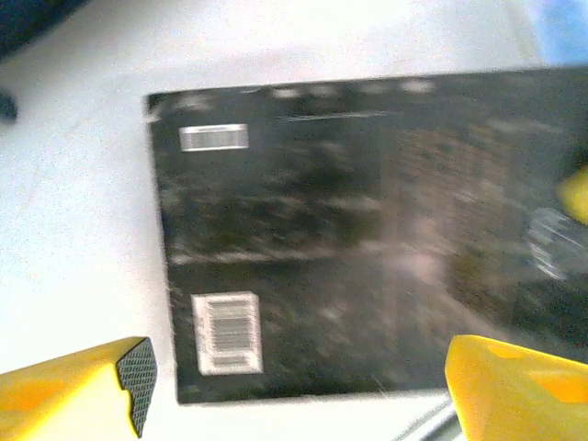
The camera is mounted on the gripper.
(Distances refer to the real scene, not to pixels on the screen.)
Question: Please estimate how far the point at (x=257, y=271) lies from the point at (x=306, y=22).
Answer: 15.7cm

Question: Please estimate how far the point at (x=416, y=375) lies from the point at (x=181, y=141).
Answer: 15.1cm

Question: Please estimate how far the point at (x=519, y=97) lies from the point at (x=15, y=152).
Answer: 22.8cm

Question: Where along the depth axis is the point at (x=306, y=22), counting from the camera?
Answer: 22.0cm

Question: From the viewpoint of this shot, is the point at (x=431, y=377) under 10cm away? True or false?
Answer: False

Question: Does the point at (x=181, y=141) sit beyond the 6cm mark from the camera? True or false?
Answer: True

